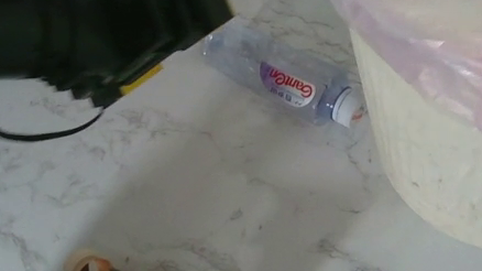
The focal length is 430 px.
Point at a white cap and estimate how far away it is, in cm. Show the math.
Position in the image: (348, 110)
Edge pixels: (337, 99), (359, 119)
Apparent span = sqrt((359 - 337)**2 + (119 - 99)**2) = 30 px
True span ~ 2.7 cm
Depth = focal length * true span / apparent span = 430 * 2.7 / 30 = 38.7 cm
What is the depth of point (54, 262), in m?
0.44
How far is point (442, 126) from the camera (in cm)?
19.2
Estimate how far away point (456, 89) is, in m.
0.15
